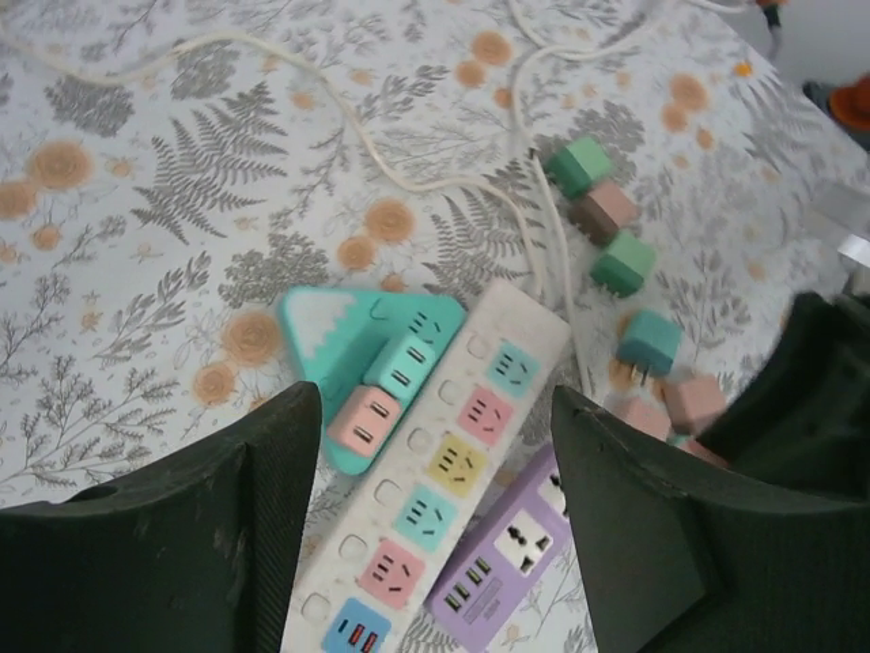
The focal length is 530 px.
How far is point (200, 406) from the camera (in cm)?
38.0
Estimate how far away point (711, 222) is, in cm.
52.5
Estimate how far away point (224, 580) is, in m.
0.08
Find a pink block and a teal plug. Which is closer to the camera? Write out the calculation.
Pink block: at (367, 418), depth ≈ 32.5 cm
Teal plug: at (647, 347), depth ≈ 44.3 cm
Depths: 32.5 < 44.3
Answer: pink block
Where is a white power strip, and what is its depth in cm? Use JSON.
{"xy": [360, 591], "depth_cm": 34.6}
